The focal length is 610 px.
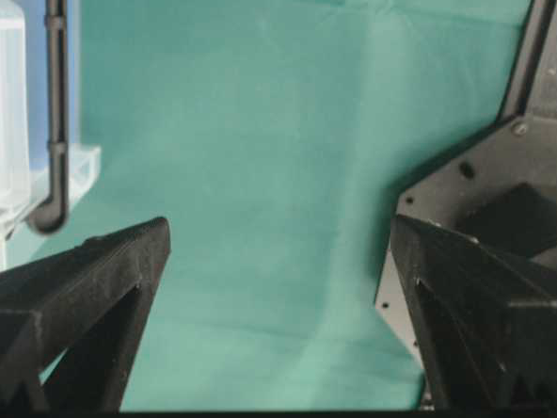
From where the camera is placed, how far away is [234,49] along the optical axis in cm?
37.7

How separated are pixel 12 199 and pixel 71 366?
14.2 centimetres

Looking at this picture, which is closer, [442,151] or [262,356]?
[442,151]

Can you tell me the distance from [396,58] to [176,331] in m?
0.248

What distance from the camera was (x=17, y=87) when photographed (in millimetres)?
233

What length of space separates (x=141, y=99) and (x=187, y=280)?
131 mm

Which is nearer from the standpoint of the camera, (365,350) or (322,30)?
(322,30)

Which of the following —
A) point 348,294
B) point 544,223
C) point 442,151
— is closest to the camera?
point 544,223

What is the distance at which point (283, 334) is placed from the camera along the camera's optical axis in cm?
45.1

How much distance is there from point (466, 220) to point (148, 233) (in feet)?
0.938

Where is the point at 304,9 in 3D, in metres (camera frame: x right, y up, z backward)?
(0.015, 0.119, -0.367)

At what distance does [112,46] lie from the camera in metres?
0.379

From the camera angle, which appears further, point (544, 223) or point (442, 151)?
point (442, 151)

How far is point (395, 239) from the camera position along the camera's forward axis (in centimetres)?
15.1

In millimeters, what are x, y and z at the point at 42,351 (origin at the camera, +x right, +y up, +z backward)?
(-36, -22, -94)

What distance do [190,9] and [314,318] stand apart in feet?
0.748

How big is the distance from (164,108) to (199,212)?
2.90 inches

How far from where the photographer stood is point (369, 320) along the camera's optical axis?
444mm

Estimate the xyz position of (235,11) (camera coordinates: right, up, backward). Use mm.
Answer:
(-26, 119, -368)

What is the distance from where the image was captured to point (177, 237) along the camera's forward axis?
1.396ft

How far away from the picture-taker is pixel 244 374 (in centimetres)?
46.6

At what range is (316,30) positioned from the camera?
1.217 feet

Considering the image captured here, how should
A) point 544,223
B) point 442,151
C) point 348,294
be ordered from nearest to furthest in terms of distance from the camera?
point 544,223, point 442,151, point 348,294
